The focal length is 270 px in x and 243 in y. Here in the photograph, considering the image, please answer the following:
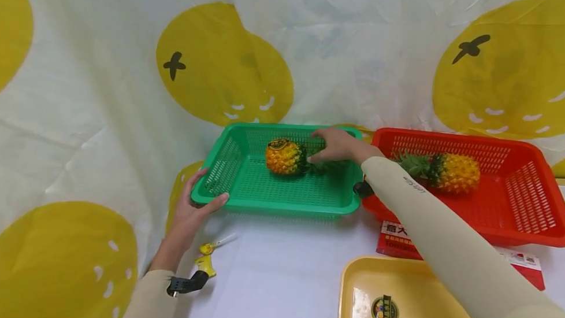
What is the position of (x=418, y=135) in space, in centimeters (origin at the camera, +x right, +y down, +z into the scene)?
(31.8, -6.1, 60.5)

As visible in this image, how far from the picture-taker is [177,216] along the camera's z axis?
1.736 feet

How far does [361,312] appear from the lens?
0.45m

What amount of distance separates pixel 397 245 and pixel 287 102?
41.7cm

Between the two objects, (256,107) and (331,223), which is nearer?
(331,223)

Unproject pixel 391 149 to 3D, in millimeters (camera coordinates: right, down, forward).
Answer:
(274, -28, 656)

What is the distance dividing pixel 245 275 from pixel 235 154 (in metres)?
0.33

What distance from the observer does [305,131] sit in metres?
0.69

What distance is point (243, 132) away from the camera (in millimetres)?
714

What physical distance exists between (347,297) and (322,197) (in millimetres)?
243

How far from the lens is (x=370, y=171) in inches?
16.32

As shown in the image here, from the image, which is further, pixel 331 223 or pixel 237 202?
pixel 237 202

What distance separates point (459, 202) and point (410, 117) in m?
0.24

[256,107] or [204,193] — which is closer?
[204,193]

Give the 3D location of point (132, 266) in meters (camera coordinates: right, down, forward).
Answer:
(-0.291, 0.233, 0.554)

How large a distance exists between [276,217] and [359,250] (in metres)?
0.20

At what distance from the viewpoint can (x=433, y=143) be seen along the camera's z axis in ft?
1.94

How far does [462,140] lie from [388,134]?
165 mm

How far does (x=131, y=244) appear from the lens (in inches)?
21.69

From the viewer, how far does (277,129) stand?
69.2 centimetres

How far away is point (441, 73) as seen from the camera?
1.620 ft
